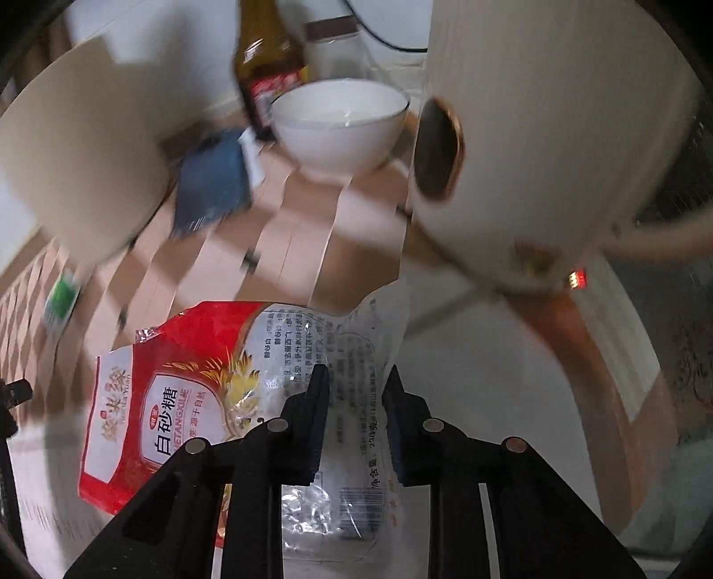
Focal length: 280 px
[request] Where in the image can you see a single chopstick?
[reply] not found
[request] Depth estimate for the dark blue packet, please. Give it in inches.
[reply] 7.1 inches
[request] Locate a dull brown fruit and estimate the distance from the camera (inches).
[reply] not in view
